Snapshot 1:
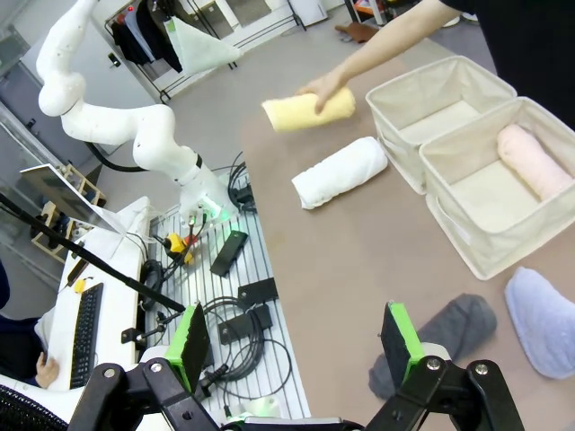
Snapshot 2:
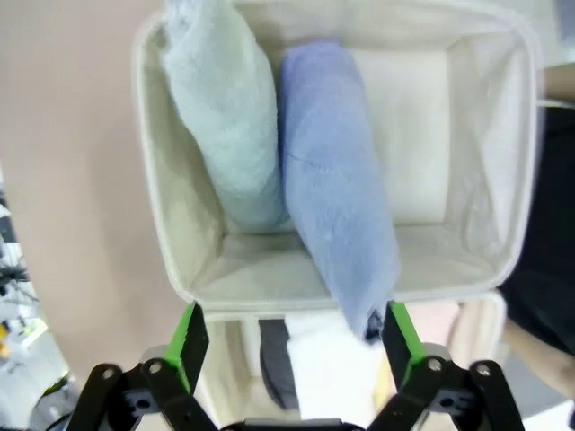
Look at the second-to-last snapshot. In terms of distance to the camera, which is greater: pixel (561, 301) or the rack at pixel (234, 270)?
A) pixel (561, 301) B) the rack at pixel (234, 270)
B)
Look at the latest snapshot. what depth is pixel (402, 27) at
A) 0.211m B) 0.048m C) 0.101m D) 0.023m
A)
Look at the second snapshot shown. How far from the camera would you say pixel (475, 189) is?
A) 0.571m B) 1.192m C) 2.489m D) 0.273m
D)
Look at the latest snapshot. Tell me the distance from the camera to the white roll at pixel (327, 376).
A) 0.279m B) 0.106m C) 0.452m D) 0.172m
A)
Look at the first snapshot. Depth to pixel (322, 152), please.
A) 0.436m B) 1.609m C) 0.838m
C)
